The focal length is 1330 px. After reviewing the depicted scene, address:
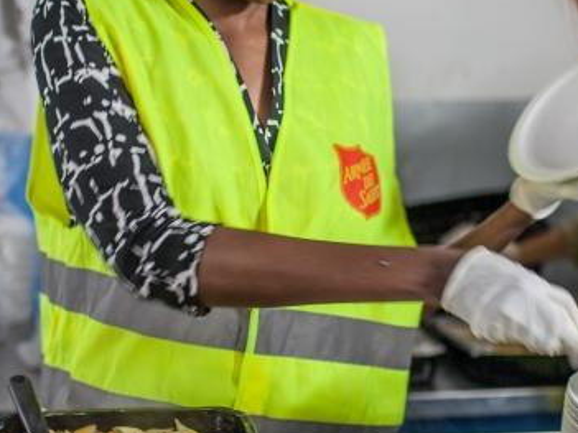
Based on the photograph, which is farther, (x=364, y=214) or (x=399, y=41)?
(x=399, y=41)

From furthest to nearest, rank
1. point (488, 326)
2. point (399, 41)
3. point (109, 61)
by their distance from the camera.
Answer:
point (399, 41) → point (109, 61) → point (488, 326)

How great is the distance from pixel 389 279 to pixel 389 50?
2322mm

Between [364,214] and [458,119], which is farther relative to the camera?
[458,119]

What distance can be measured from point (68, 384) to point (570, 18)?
7.70ft

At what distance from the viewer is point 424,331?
11.6 ft

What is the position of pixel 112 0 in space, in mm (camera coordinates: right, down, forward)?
(-274, -335, 2054)

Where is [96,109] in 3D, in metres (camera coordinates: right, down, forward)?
(-0.28, -0.15, 1.89)

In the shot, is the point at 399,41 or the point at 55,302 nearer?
the point at 55,302

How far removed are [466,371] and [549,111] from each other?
3.95 feet

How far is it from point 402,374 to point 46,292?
0.62m

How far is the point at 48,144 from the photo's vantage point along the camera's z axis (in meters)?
2.08

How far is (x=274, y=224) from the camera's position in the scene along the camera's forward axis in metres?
2.08

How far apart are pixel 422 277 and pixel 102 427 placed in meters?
0.49

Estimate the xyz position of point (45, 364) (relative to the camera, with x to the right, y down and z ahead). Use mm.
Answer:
(-426, 259, 2314)

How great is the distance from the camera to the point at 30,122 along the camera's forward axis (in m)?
3.86

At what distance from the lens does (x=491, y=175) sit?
13.1 ft

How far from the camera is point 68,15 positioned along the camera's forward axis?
198 centimetres

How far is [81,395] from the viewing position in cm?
219

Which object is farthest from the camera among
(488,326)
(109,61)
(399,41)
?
(399,41)

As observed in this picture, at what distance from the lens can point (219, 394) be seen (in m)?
2.12

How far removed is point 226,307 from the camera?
188 centimetres

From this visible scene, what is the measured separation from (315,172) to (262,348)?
293 millimetres
